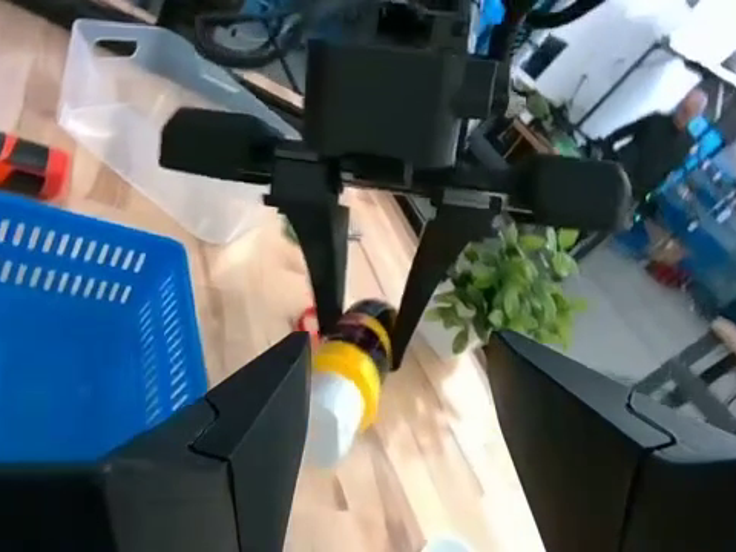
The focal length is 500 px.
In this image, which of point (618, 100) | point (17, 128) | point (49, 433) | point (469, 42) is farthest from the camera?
point (618, 100)

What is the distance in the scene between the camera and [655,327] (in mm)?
4231

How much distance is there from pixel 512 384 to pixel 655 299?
455.3cm

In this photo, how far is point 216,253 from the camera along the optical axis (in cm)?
42.0

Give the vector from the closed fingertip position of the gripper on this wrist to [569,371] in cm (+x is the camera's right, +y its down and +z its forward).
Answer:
(2.5, -0.1, -2.4)

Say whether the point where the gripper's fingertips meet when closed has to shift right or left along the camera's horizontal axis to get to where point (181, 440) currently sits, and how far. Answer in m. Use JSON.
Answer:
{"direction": "left", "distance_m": 0.033}

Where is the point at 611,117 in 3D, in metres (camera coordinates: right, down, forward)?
(1.918, -1.253, 3.916)

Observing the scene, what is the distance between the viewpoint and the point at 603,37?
3.87 metres

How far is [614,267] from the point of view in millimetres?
4067

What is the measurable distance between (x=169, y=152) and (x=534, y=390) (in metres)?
0.17

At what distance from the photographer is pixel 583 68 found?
3959mm

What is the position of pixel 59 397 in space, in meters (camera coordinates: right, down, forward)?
(-0.159, 0.063, 0.253)

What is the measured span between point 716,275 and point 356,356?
14.662ft

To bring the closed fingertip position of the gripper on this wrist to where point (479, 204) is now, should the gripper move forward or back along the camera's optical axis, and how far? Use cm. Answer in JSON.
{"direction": "forward", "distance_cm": 9.8}

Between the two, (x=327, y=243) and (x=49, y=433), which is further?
(x=49, y=433)

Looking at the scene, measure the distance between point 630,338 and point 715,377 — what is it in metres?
1.30

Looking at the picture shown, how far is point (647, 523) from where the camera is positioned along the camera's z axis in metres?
0.06

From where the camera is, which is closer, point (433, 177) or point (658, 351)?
point (433, 177)

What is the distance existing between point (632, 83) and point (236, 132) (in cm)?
440.3

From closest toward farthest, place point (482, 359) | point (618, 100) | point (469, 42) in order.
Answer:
point (469, 42), point (482, 359), point (618, 100)

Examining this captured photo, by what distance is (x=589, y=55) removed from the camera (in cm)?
392.8

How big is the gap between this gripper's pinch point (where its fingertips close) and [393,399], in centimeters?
33.0

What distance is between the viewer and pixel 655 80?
12.295 feet

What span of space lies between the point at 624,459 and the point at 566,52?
4612 millimetres

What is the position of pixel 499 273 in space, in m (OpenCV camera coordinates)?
(0.118, -0.002, 0.451)

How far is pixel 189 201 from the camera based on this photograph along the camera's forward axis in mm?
404

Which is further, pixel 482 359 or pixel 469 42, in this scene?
pixel 482 359
